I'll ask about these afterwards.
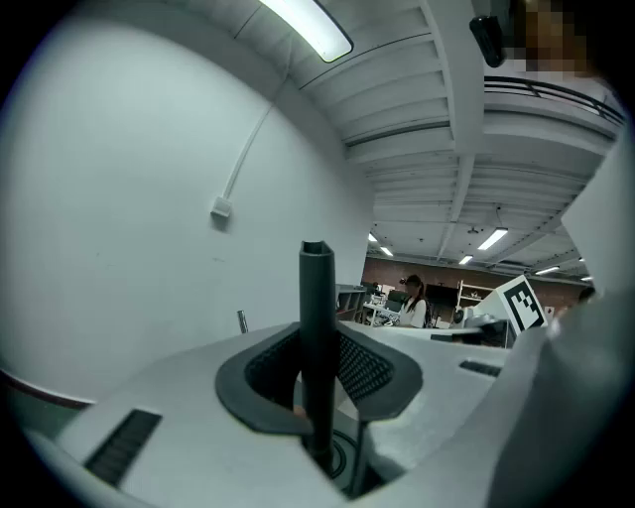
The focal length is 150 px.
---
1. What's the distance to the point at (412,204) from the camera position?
about 253.8 cm
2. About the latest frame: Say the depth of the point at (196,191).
about 58.4 cm
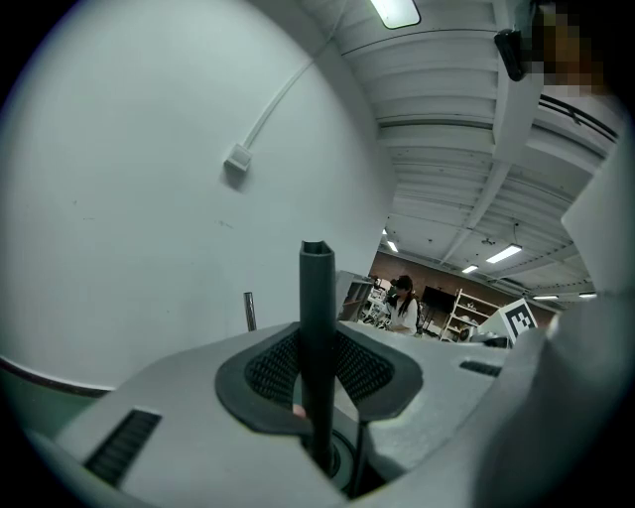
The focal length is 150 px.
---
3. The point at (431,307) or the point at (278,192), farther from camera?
the point at (431,307)
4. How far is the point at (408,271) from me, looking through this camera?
about 592.6 cm
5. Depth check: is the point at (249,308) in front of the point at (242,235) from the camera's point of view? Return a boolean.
true
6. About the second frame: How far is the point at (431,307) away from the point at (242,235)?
about 697.3 cm
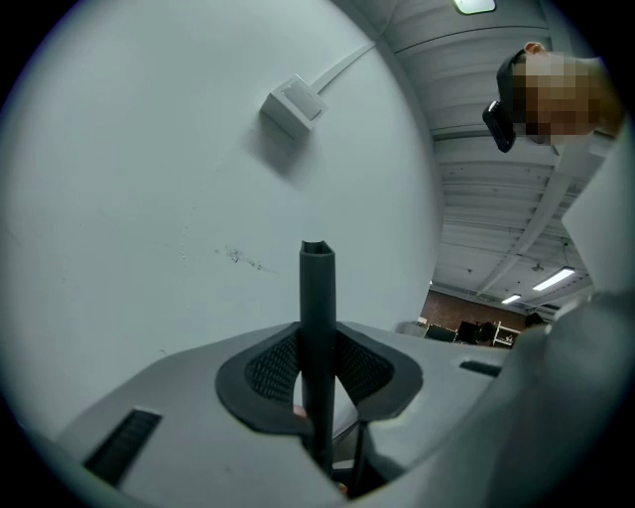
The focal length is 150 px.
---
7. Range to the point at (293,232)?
about 26.8 cm
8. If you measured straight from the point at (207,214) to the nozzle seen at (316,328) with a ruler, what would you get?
about 19.8 cm
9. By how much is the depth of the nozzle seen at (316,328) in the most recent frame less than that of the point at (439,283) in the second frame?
509.5 cm
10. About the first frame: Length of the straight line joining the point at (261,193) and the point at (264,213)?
about 12.6 cm
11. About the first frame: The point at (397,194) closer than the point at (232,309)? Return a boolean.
false
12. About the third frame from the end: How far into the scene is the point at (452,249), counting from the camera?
about 389.0 cm
